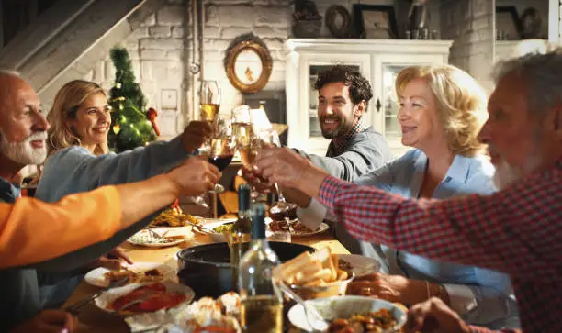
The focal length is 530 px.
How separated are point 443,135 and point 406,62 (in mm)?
2969

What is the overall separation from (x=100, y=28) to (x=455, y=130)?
3014mm

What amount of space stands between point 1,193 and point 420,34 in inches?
161

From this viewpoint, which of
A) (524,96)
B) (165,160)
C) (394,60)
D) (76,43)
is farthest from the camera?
(394,60)

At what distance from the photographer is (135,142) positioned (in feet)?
13.0

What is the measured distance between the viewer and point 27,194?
275cm

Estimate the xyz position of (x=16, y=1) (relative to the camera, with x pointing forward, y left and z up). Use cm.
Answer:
(438, 217, 136)

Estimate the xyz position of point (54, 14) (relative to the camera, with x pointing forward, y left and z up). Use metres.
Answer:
(3.64, 1.55, 1.04)

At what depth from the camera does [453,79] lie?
185 cm

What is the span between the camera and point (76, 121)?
265 cm

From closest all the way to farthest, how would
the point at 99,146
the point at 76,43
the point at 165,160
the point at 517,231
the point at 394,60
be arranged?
the point at 517,231, the point at 165,160, the point at 99,146, the point at 76,43, the point at 394,60

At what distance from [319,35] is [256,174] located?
11.8 ft

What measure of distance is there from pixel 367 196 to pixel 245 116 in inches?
20.2

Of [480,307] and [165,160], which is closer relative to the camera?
[480,307]

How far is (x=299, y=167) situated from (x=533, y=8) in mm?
4307

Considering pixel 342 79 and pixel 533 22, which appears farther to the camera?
pixel 533 22

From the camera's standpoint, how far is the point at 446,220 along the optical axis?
40.8 inches

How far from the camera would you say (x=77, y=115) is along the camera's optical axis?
265 centimetres

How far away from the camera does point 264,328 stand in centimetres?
100

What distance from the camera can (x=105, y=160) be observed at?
2111 millimetres

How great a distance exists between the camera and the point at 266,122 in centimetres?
420

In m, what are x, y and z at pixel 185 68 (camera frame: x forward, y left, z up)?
(4.86, 0.87, 0.90)

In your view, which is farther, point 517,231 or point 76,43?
point 76,43
